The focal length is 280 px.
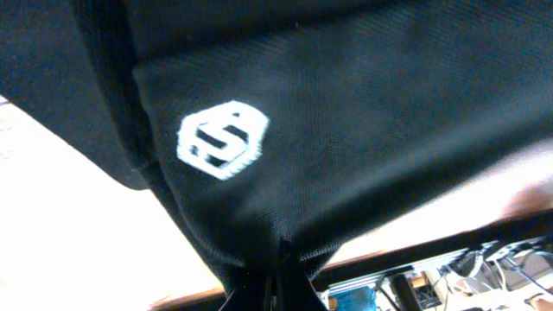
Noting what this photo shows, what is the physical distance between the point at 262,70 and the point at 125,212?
140mm

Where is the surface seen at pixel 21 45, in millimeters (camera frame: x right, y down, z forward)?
(-92, -40, 100)

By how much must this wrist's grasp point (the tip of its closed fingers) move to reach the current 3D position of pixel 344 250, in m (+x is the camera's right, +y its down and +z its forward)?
(0.082, 0.080, 0.245)

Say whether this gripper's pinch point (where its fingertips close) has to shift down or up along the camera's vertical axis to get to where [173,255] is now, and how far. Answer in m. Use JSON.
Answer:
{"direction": "down", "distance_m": 0.056}

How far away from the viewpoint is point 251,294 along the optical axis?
0.061 meters

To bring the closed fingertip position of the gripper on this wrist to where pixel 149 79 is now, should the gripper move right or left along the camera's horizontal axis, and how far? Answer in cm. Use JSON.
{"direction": "left", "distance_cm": 5.2}

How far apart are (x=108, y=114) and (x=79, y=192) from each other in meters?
0.070

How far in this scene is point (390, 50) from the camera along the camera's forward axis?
132mm

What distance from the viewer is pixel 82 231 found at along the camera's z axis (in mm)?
196

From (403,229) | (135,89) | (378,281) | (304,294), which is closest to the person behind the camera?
(304,294)

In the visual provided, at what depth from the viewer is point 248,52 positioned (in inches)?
4.63

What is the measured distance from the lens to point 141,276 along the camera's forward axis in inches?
10.76

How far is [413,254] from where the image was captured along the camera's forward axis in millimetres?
391

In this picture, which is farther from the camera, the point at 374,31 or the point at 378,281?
the point at 378,281

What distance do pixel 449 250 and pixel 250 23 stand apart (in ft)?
1.378

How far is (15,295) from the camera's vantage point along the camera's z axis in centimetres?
24.6

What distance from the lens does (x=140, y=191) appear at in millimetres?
176

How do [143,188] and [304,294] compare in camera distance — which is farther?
[143,188]

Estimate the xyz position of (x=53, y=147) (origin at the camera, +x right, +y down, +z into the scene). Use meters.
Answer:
(-0.111, -0.004, 0.137)

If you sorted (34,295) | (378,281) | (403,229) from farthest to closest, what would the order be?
(378,281) > (403,229) > (34,295)

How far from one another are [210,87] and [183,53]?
0.017 m

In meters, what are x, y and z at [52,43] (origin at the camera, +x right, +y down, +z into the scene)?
(-0.082, -0.041, 0.101)

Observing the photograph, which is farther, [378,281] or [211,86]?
[378,281]

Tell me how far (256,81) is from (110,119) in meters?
0.069

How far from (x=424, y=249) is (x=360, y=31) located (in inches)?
14.62

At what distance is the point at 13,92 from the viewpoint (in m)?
0.111

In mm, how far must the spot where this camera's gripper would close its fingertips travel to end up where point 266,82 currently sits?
74
